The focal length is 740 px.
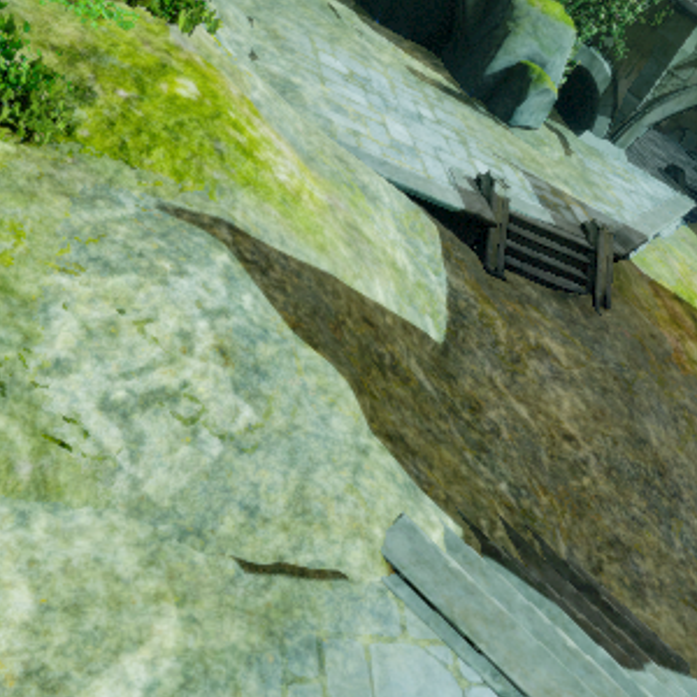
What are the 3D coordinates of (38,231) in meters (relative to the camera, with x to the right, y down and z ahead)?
(-2.74, -1.04, 7.09)

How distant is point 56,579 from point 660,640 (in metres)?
7.35

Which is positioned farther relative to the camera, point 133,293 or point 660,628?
point 660,628

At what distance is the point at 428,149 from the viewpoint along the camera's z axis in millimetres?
16141

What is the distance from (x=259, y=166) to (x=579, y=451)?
259 inches

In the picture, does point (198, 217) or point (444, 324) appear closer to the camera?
point (198, 217)

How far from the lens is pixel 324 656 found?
5848 millimetres

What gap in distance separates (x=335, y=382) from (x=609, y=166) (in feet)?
61.8

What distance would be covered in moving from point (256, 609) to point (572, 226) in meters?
13.4

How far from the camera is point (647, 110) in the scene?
79.0 ft

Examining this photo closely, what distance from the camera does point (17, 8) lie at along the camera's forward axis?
933cm

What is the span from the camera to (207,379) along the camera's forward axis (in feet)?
22.8

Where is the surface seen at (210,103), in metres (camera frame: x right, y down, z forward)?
(-1.76, -3.21, 10.19)

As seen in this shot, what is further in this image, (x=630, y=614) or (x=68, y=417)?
(x=630, y=614)

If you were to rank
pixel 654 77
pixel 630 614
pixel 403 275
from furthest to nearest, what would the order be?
pixel 654 77 > pixel 403 275 > pixel 630 614

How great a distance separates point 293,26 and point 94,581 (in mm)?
15614

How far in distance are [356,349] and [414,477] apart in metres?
1.82

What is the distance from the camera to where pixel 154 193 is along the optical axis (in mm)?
8230

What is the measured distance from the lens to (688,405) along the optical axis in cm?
1536

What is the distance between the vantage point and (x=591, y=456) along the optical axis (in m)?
11.7

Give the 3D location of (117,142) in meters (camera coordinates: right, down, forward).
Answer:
(-2.47, -2.23, 8.55)

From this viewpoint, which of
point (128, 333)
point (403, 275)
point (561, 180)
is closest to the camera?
point (128, 333)

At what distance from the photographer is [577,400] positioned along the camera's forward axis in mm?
12810
